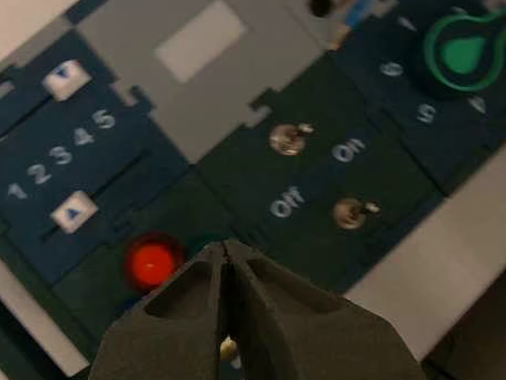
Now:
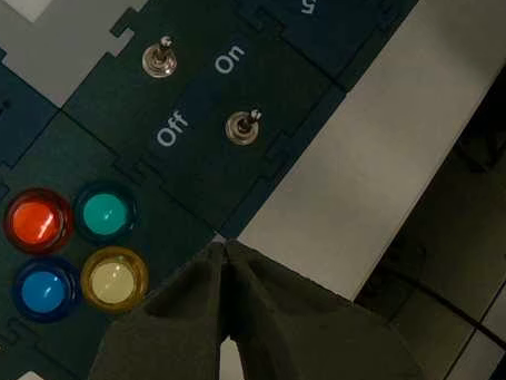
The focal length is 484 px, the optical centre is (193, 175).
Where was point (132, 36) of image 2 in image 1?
[269, 113]
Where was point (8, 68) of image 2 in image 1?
[153, 120]
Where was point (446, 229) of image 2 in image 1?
[480, 324]
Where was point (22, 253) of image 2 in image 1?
[134, 289]
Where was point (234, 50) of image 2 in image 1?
[354, 142]
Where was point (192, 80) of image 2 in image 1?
[312, 162]
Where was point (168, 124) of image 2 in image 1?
[284, 197]
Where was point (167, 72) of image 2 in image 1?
[293, 151]
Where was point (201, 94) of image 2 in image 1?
[319, 176]
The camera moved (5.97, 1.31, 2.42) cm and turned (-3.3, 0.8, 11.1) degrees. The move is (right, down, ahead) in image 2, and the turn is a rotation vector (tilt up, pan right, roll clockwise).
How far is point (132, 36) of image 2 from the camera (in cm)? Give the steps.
Same point in image 1: (269, 113)
Lens distortion: small
With the camera's turn undone = (269, 113) rotated by (3.3, -0.8, -11.1) degrees = (247, 72)
Shift in x = 247 - 132 = 115 px
Pixels from centre = 247 - 193 = 54 px
Depth = (focal length * move right - pixels from centre * move ahead) / shift = (484 * 5.97 - 54 * 2.42) / 115 = (2889.48 - 130.68) / 115 = 2758.8 / 115 = 24.0 cm
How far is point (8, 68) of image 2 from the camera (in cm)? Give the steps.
Same point in image 1: (153, 120)
Lens distortion: small
With the camera's turn undone = (153, 120) rotated by (3.3, -0.8, -11.1) degrees = (133, 101)
Shift in x = 133 - 8 = 125 px
Pixels from centre = 133 - 193 = -60 px
Depth = (focal length * move right - pixels from centre * move ahead) / shift = (484 * 5.97 - (-60) * 2.42) / 125 = (2889.48 - (-145.2)) / 125 = 3034.68 / 125 = 24.3 cm
